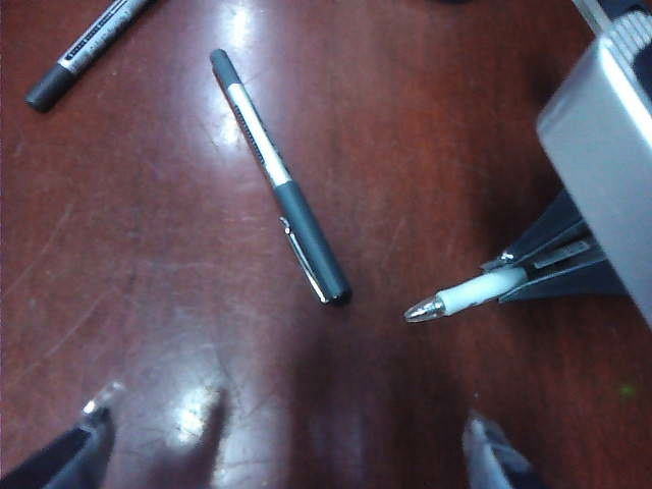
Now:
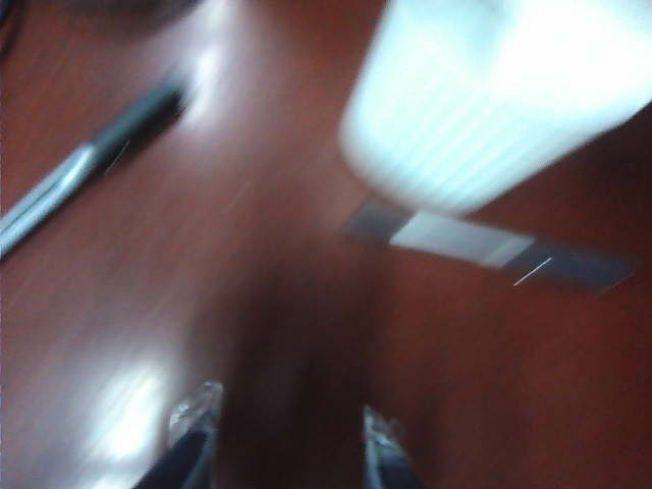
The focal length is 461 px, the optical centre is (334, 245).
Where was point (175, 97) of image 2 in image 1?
out of view
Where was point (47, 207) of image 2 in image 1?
[113, 27]
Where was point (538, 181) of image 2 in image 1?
out of view
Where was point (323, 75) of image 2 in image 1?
out of view
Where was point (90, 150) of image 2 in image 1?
out of view
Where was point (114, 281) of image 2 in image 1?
[172, 79]
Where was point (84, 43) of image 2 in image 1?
out of view
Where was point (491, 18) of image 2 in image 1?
out of view
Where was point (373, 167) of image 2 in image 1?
out of view
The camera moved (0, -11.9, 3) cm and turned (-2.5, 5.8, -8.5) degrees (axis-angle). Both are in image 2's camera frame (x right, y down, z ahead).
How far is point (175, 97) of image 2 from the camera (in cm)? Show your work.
In image 1: out of view, so can't triangulate
Depth ≈ 21.3 cm
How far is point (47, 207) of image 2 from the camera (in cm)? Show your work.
In image 1: (113, 27)
Lens distortion: small
Corrected for the turn = (113, 27) rotated by (2.5, -5.8, 8.5) degrees = (86, -47)
Disparity in y = -47 − 207 = -254 px
Pixels from centre = -47 − 245 = -292 px
Depth = (focal length × move down − pixels from centre × move ahead) / disparity = (461 × (-11.9) − (-292) × 3) / (-254) = (-5485.9 − (-876)) / (-254) = -4609.9 / (-254) = 18.1 cm
